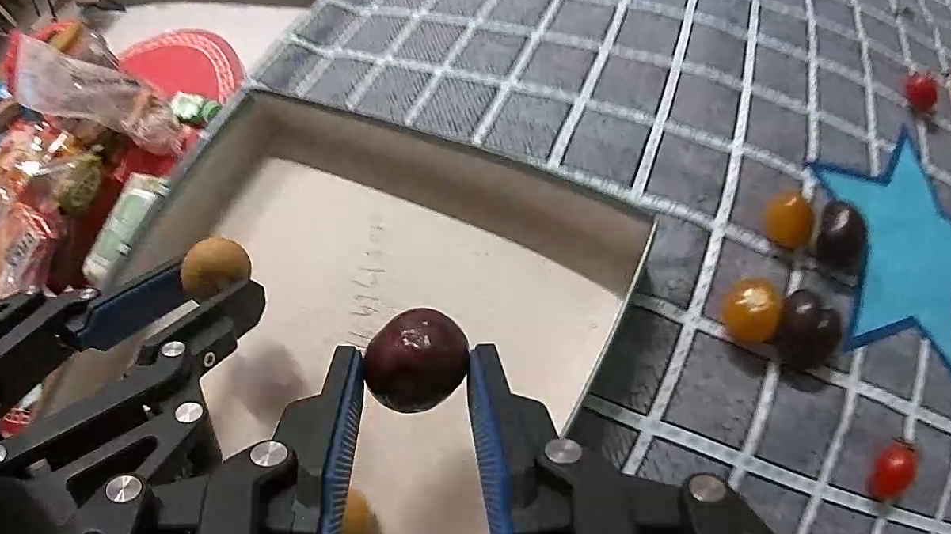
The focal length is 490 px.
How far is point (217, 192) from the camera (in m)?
0.242
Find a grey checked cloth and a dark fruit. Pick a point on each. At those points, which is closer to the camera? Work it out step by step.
Grey checked cloth: pixel (778, 29), depth ~ 20.2 cm
Dark fruit: pixel (417, 357), depth ~ 11.7 cm
Depths: 11.7 < 20.2
Answer: dark fruit
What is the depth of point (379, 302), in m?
0.198
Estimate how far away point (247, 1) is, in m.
1.504
